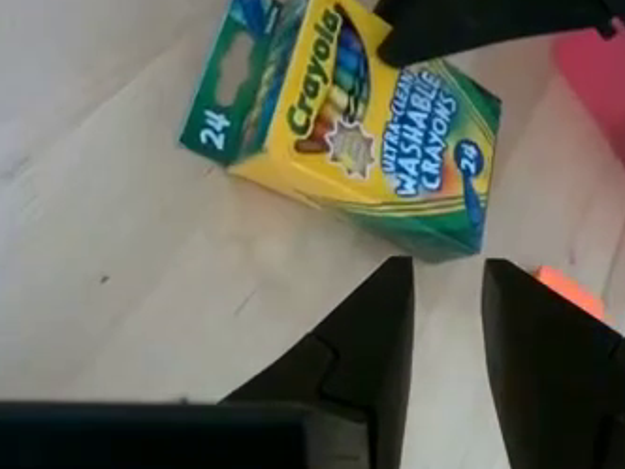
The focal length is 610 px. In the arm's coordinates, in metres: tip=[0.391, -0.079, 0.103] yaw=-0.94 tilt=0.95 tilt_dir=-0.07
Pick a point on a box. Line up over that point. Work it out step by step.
Box: pixel (343, 115)
Where the gripper would land: (184, 324)
Offset right in the picture ≈ 0.035 m
Offset up in the picture ≈ 0.070 m
Picture right, in the arm's axes = (cos(yaw), sin(yaw)) = (cos(-0.94), sin(-0.94)) = (0.590, -0.808)
Picture up, in the arm's axes = (-sin(yaw), cos(yaw)) = (0.808, 0.590)
Move = offset right × picture right + offset up × picture up = 0.035 × (0.590, -0.808) + 0.070 × (0.808, 0.590) = (0.077, 0.013) m
Goal = tip + move = (0.391, -0.079) + (0.077, 0.013) = (0.468, -0.066) m
Distance to move = √(0.077² + 0.013²) = 0.078 m
Lined up to begin with (within 0.02 m)? 0.078 ≥ 0.02, so no
